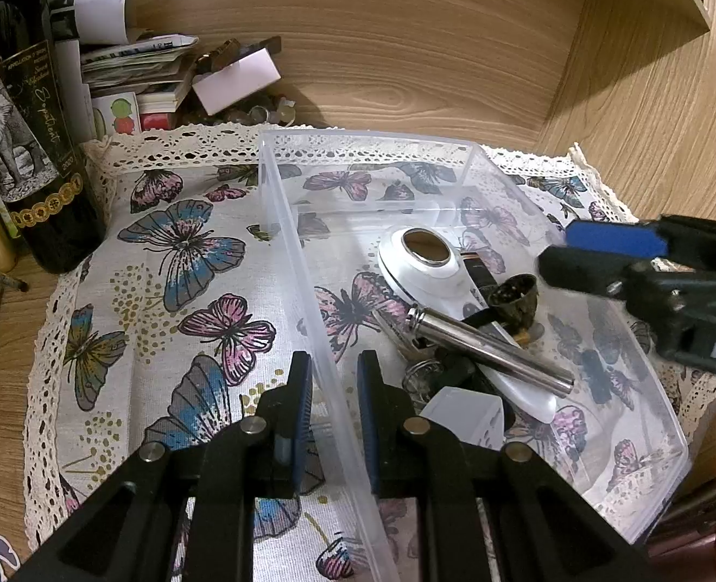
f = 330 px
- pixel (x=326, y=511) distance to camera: 12.4 cm.
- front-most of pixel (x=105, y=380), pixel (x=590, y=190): Pixel (x=105, y=380).
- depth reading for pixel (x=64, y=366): 13.1 cm.
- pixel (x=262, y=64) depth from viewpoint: 22.7 cm.
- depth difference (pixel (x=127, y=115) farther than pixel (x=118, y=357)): 3.5 cm.
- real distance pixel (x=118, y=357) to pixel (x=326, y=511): 13.4 cm.
